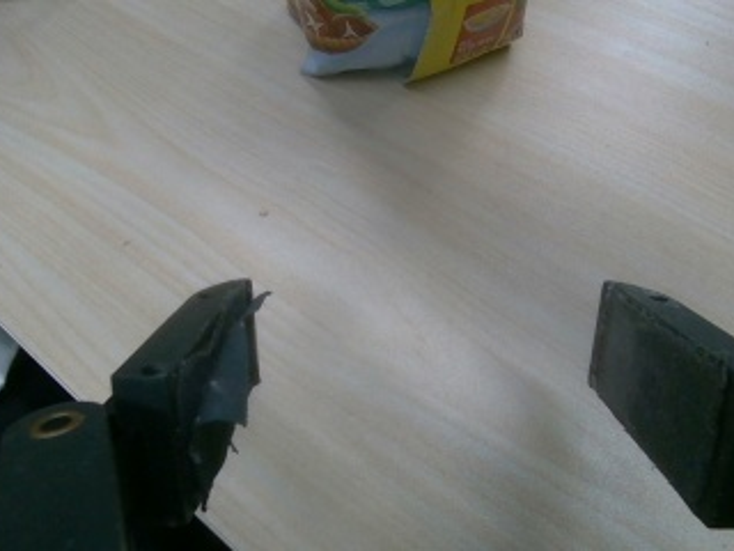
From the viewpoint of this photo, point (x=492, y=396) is 0.122 m away.
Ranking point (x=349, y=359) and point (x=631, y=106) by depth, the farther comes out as point (x=631, y=106).
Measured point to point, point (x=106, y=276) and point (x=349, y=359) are 0.075 m apart.
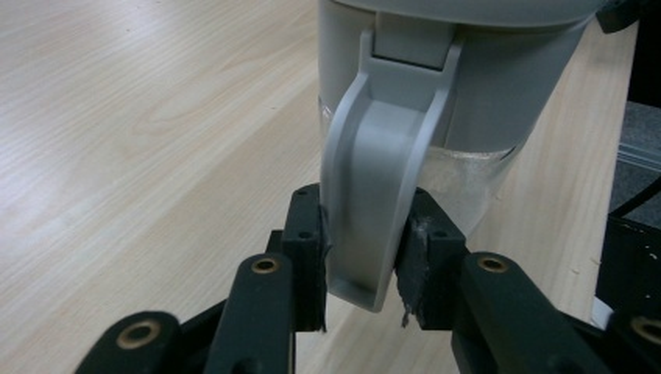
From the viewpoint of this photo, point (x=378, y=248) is 0.081 m away.
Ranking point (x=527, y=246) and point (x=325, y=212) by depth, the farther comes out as point (x=527, y=246).
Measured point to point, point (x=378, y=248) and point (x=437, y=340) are 0.076 m apart.
